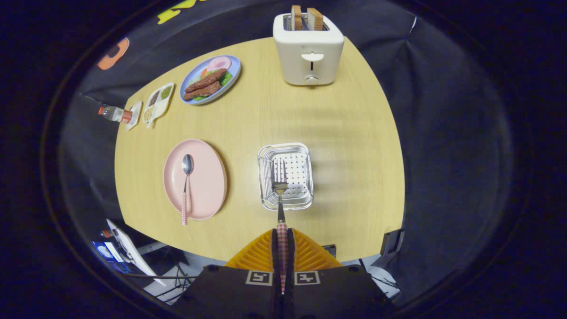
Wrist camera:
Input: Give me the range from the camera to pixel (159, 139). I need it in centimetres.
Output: Relative to the camera, pixel (159, 139) sits at a depth of 35.6 cm.
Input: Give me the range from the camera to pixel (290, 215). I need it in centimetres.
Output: Relative to the camera, pixel (290, 215) sits at a depth of 30.4 cm.
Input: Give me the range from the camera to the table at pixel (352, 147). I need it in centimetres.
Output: Relative to the camera, the table at pixel (352, 147) sits at a depth of 31.0 cm.
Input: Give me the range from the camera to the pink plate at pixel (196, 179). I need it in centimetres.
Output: Relative to the camera, the pink plate at pixel (196, 179) sits at a depth of 32.9 cm.
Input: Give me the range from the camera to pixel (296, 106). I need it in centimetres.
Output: Relative to the camera, pixel (296, 106) sits at a depth of 33.1 cm.
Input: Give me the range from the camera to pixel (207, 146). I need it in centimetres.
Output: Relative to the camera, pixel (207, 146) sits at a depth of 31.1 cm.
